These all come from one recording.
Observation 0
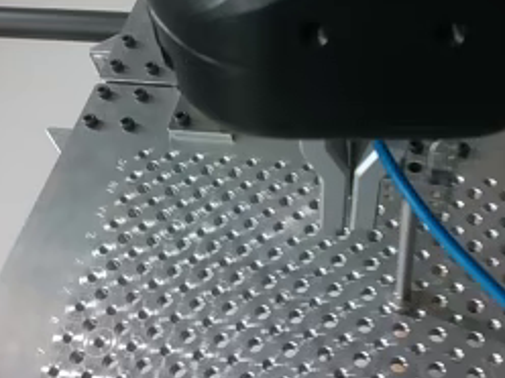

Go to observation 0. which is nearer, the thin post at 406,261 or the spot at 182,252 the thin post at 406,261
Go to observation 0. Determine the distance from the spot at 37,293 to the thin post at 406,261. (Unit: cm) 22.8cm
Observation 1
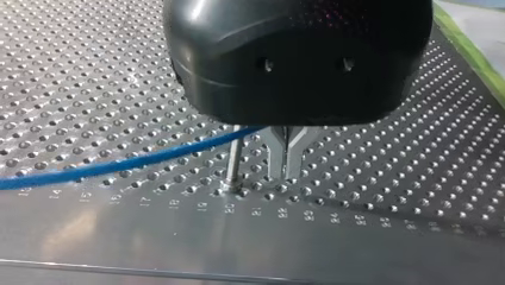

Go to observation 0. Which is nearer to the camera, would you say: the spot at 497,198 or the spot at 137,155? the spot at 497,198
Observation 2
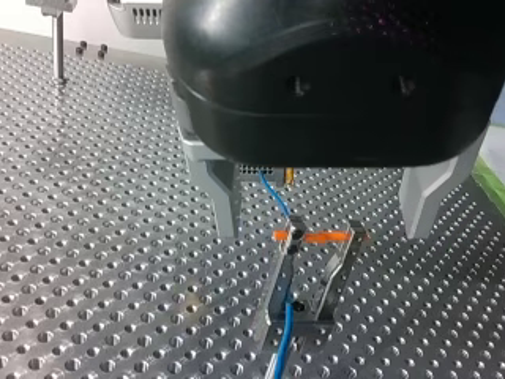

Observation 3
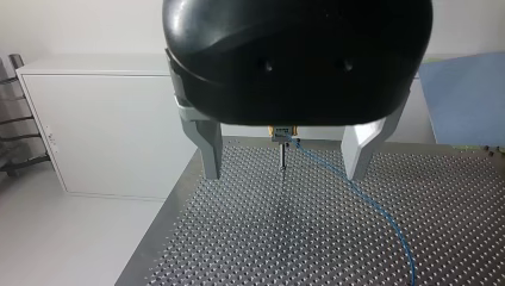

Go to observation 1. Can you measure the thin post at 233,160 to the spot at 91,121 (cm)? 14.3cm
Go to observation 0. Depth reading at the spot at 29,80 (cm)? 157.8cm
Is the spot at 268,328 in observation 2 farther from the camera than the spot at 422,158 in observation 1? no
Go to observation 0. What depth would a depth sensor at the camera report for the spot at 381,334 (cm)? 34.4cm
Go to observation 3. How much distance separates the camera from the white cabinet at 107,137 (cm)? 176.1cm
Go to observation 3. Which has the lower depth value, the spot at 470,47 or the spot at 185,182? the spot at 185,182
